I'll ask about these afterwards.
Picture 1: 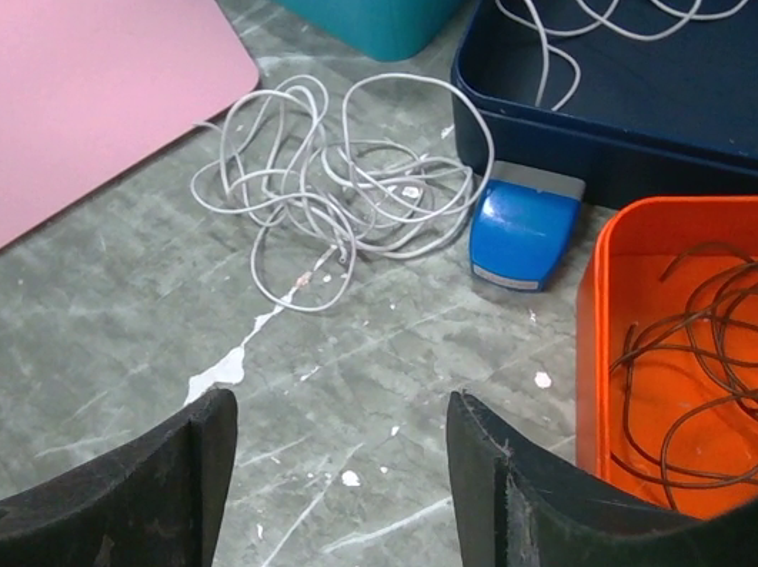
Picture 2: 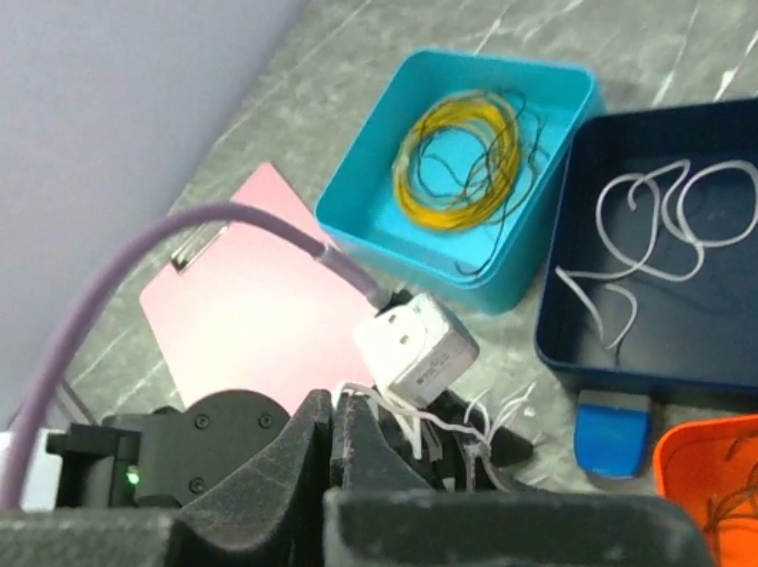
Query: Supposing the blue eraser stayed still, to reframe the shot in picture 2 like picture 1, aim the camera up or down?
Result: Down
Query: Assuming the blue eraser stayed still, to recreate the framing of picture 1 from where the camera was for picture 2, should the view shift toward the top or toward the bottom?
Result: Toward the bottom
